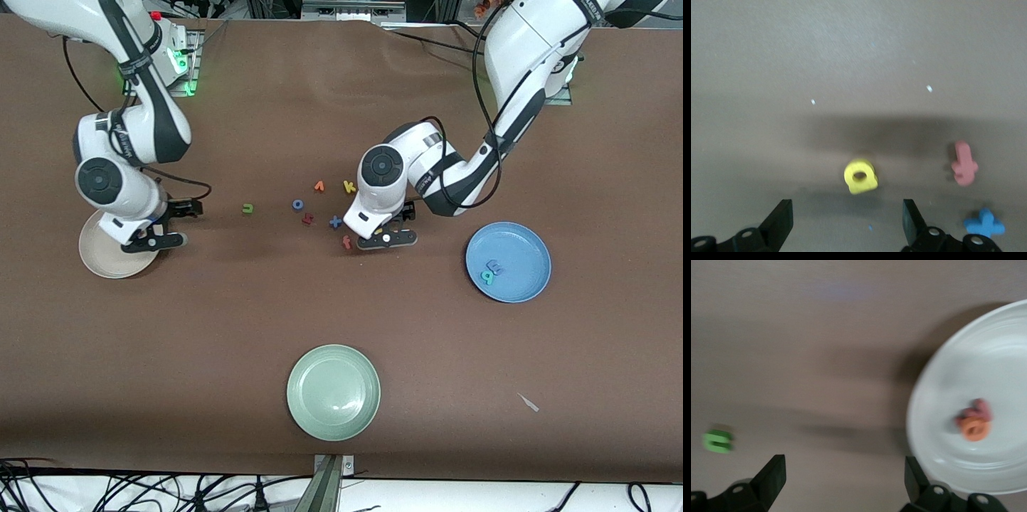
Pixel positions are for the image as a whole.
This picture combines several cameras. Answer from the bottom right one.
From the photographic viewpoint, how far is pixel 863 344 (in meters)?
0.187

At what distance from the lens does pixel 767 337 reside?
18.5cm

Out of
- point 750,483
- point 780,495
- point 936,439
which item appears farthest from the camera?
point 780,495

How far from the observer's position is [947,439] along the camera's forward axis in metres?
0.218

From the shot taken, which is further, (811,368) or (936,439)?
(936,439)

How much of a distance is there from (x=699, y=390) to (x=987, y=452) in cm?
31.4

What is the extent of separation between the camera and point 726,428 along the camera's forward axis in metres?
0.220

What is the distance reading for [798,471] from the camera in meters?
0.242

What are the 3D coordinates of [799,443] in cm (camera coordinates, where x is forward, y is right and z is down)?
(22.7, -6.8, 6.3)

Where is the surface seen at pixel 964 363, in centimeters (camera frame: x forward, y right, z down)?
(18.7, 9.6, -2.2)

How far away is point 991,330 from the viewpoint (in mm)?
174

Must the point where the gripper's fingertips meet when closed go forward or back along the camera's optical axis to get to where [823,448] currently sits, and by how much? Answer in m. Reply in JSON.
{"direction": "forward", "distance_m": 0.065}

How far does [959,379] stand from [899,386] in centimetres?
5.8

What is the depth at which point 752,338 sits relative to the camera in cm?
18.5

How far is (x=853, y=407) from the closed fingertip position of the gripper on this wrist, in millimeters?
60

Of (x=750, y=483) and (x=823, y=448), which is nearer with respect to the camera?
(x=750, y=483)

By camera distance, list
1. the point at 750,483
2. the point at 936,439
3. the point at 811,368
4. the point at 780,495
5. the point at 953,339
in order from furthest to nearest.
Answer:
the point at 780,495
the point at 936,439
the point at 811,368
the point at 953,339
the point at 750,483

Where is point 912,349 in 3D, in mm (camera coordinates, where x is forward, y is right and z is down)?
(188, 49, -35)

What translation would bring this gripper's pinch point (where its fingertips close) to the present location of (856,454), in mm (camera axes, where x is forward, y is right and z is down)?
(69, 6, 18)

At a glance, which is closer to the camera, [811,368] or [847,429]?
[811,368]

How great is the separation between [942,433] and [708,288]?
0.843 feet

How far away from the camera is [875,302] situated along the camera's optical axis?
0.571 feet

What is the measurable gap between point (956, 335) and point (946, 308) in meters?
0.031

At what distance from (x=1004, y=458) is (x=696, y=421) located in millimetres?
343

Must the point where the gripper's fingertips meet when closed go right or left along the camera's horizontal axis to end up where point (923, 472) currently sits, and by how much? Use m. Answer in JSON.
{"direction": "right", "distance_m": 0.049}

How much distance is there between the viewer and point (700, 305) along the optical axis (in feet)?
0.573

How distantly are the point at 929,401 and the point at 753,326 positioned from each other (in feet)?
0.582
